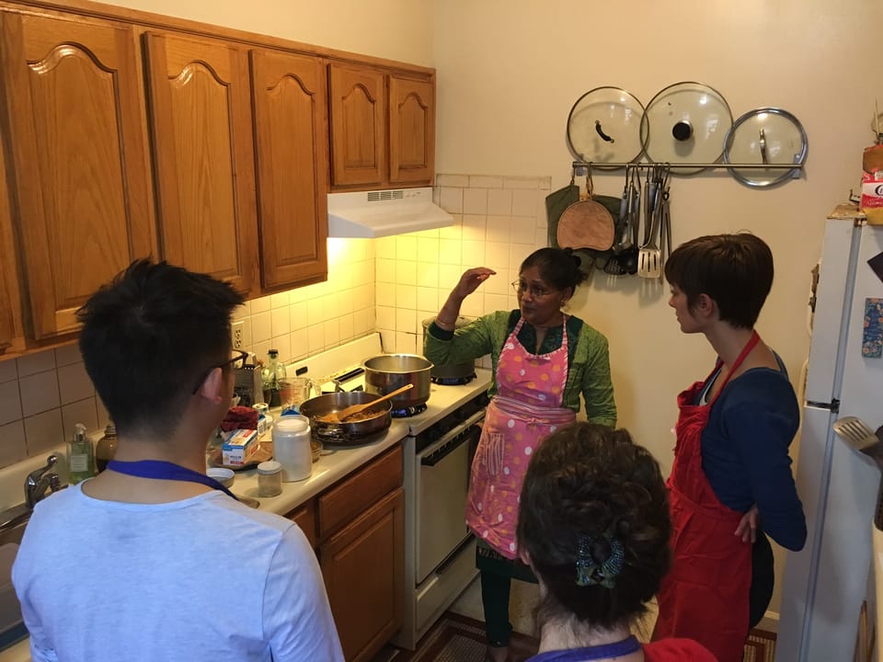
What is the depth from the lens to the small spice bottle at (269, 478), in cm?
203.1
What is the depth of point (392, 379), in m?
2.66
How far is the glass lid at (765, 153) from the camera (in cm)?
264.5
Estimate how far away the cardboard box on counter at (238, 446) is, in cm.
217.8
